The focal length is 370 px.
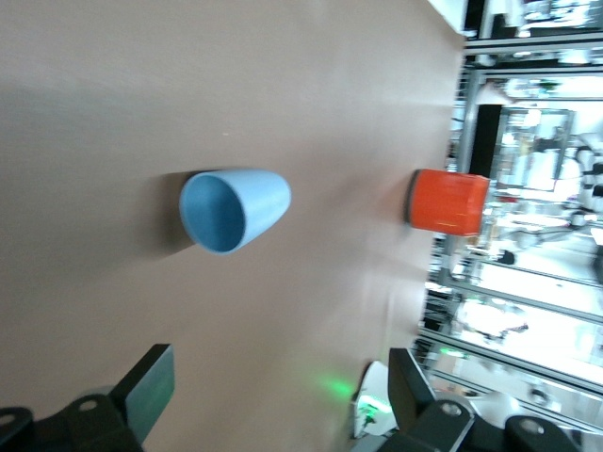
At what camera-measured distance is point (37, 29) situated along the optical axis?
0.23m

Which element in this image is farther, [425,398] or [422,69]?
[422,69]

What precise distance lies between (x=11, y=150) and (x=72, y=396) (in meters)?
0.20

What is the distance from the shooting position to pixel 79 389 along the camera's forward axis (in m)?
0.30

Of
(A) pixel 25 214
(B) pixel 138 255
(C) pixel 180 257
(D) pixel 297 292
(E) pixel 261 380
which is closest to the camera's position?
(A) pixel 25 214

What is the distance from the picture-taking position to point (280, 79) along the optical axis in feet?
1.48

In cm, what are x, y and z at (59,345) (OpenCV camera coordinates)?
(-19.0, 8.9, 28.1)

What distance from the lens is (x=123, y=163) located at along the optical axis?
299 mm

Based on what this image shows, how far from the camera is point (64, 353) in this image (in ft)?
0.93

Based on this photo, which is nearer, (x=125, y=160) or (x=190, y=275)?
(x=125, y=160)

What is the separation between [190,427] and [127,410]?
1.212 feet

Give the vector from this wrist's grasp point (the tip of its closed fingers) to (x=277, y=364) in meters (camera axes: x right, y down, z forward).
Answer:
(-0.032, 0.152, 0.414)

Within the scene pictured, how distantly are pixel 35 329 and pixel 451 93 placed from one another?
1.36 metres

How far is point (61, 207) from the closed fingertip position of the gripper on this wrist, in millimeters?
210

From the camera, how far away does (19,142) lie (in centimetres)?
23.5

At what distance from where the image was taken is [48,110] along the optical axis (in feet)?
0.81

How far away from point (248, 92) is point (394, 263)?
757 millimetres

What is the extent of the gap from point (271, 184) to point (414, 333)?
130.1 centimetres

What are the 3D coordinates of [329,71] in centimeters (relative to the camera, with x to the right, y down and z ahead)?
(3.7, -23.9, 54.6)

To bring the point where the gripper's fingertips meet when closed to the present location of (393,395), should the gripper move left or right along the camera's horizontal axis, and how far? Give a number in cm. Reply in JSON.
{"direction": "right", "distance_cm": 4.5}

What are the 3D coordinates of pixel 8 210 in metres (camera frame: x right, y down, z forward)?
(-0.194, -0.013, 0.236)

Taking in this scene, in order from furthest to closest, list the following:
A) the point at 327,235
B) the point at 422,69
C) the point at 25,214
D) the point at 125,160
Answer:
the point at 422,69, the point at 327,235, the point at 125,160, the point at 25,214

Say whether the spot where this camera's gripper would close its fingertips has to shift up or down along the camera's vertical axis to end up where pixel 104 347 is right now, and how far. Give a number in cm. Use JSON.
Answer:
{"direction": "down", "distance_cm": 4.0}

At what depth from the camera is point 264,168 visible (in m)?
0.46

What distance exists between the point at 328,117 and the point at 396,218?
19.16 inches

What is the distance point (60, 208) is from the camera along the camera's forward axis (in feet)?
0.86
